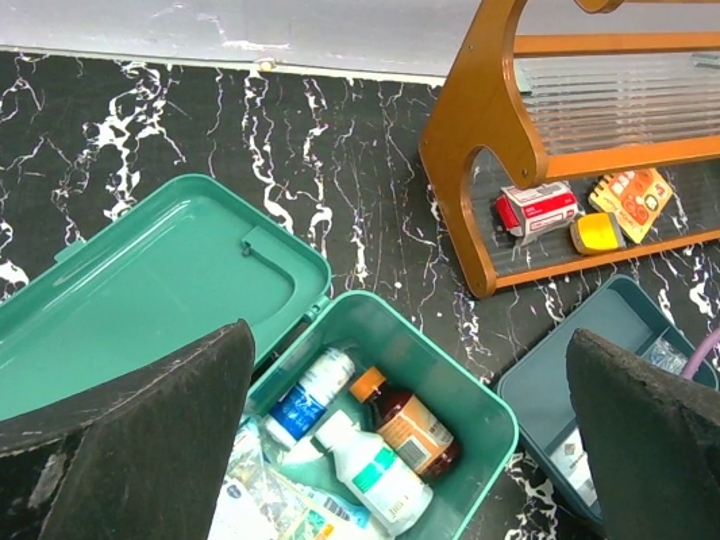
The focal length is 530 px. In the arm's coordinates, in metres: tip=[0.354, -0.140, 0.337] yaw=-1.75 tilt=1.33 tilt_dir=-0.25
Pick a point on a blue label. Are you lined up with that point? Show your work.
Blue label: at (297, 411)
Spot straight below the gripper: (299, 457)
Offset right in the picture: about -0.005 m
Offset up in the picture: about 0.034 m
Picture right, in the arm's axes = (cos(yaw), sin(yaw)) = (cos(-1.75), sin(-1.75)) = (-0.178, -0.984)
Picture up, in the arm's axes = (-sin(yaw), cos(yaw)) = (0.984, -0.178)
Move = offset right * picture right + offset up * picture up = -0.005 * (-0.178, -0.984) + 0.034 * (0.984, -0.178) = (0.034, -0.001) m
New position = tip + move = (0.354, -0.140) + (0.034, -0.001) = (0.388, -0.141) m
Length of the move = sqrt(0.034^2 + (-0.001)^2) = 0.034 m
Lined up (within 0.02 m)? 0.034 >= 0.02, so no
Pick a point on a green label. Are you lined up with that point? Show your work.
Green label: at (364, 481)
Spot straight below the gripper: (299, 457)
Offset right in the picture: about 0.047 m
Offset up in the picture: about -0.017 m
Picture right, in the arm's axes = (cos(yaw), sin(yaw)) = (cos(-1.75), sin(-1.75)) = (-0.178, -0.984)
Picture up, in the arm's axes = (-sin(yaw), cos(yaw)) = (0.984, -0.178)
Move = offset right * picture right + offset up * picture up = 0.047 * (-0.178, -0.984) + (-0.017) * (0.984, -0.178) = (-0.025, -0.043) m
New position = tip + move = (0.354, -0.140) + (-0.025, -0.043) = (0.329, -0.183) m
Length of the move = sqrt((-0.025)^2 + (-0.043)^2) = 0.050 m
Lined up (within 0.02 m)? 0.050 >= 0.02, so no
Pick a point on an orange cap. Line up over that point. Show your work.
Orange cap: at (370, 380)
Spot straight below the gripper: (299, 457)
Offset right in the picture: about 0.049 m
Offset up in the picture: about 0.060 m
Picture right, in the arm's axes = (cos(yaw), sin(yaw)) = (cos(-1.75), sin(-1.75)) = (-0.178, -0.984)
Picture up, in the arm's axes = (-sin(yaw), cos(yaw)) = (0.984, -0.178)
Move = offset right * picture right + offset up * picture up = 0.049 * (-0.178, -0.984) + 0.060 * (0.984, -0.178) = (0.050, -0.059) m
New position = tip + move = (0.354, -0.140) + (0.050, -0.059) = (0.404, -0.199) m
Length of the move = sqrt(0.050^2 + (-0.059)^2) = 0.077 m
Lined up before moving (within 0.02 m)? 0.077 >= 0.02, so no
